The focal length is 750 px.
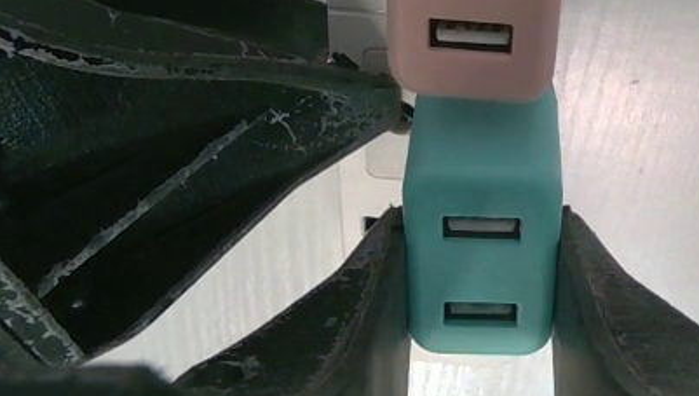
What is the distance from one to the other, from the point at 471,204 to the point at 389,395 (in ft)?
0.124

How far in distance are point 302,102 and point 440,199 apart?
4.6 centimetres

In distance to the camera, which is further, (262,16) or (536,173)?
(262,16)

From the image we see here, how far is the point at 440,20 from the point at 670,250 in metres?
0.135

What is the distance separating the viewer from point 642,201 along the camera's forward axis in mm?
202

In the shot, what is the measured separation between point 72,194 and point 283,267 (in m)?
0.115

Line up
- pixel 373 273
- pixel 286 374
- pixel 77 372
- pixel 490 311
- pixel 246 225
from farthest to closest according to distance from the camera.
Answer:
pixel 246 225
pixel 490 311
pixel 373 273
pixel 286 374
pixel 77 372

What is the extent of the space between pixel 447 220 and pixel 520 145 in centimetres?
1.7

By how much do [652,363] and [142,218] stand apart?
102 mm

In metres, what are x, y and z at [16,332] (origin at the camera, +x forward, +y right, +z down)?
(0.132, -0.051, 0.021)

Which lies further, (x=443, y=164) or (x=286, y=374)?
(x=443, y=164)

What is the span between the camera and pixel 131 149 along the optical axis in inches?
5.48

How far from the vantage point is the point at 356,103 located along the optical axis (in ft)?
0.523

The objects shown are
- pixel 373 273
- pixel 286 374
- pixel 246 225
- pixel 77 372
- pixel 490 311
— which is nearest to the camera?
pixel 77 372

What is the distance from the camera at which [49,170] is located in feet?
0.435

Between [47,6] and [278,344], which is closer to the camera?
[278,344]

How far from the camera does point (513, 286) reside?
124 mm

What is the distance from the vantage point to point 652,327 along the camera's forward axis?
0.280 feet

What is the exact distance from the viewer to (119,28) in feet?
0.392

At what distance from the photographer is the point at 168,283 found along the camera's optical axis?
15.4 centimetres

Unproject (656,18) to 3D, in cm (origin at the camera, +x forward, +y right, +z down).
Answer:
(17.2, 7.5, -4.4)

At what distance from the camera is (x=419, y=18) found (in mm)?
108

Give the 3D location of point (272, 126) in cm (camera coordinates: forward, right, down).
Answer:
(15.4, -1.4, -1.4)
